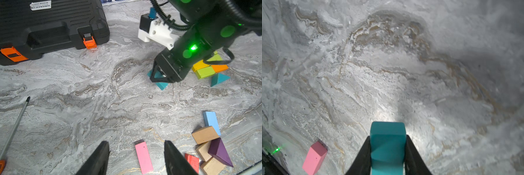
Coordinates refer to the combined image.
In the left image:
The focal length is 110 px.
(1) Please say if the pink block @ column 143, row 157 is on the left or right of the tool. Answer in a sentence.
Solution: To bring the tool in line with the pink block @ column 143, row 157, nudge it right.
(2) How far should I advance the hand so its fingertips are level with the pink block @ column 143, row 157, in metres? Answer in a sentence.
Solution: The approach-axis offset between the TCP and the pink block @ column 143, row 157 is 0.098 m.
